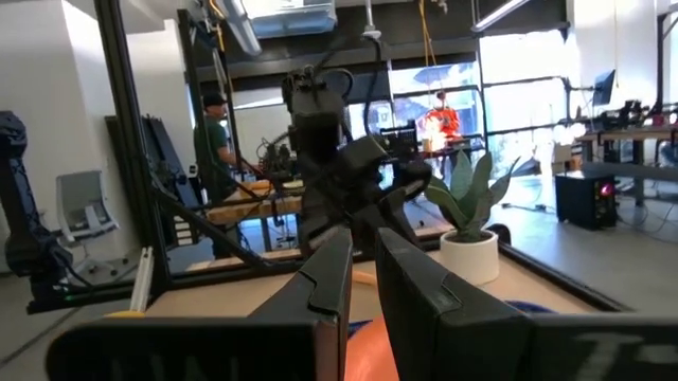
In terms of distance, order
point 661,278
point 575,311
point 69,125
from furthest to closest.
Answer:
point 69,125 → point 661,278 → point 575,311

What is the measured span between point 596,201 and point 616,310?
332.2cm

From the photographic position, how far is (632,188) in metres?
3.262

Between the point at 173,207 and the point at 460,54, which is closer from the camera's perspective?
the point at 173,207

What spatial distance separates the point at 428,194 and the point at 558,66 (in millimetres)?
5386

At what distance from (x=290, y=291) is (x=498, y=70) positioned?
546.0 centimetres

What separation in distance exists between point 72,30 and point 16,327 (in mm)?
2785

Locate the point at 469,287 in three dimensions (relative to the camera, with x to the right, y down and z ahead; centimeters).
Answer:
(2.7, 2.0, 7.0)

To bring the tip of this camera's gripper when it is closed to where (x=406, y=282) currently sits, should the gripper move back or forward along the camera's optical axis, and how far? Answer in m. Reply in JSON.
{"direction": "back", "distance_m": 0.033}

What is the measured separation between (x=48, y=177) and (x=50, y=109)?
68.4cm

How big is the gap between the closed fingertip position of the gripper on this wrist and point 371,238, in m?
0.258

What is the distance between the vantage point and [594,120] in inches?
135.78

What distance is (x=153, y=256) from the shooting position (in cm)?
73.0

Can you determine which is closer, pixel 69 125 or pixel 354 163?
pixel 354 163

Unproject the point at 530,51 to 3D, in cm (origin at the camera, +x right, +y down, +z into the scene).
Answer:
(264.9, -191.3, 474.1)

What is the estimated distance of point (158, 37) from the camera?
13.587ft

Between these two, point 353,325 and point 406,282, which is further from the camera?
point 353,325

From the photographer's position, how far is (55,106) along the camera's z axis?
3441 mm

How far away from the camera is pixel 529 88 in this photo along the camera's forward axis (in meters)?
4.784

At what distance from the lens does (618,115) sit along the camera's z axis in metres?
3.168

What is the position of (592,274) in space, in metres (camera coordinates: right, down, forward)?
(1.713, 0.571, 2.310)

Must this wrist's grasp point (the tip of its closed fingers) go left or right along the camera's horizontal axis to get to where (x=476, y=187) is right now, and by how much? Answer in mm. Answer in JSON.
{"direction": "right", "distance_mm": 211}

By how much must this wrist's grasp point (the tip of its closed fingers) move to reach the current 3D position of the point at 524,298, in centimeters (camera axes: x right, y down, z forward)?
(27.3, 14.7, 41.3)

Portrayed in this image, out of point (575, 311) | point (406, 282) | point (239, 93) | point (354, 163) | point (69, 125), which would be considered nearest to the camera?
point (406, 282)

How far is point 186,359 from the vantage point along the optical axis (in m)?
0.035

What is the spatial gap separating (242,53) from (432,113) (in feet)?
8.867

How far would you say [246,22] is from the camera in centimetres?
405.5
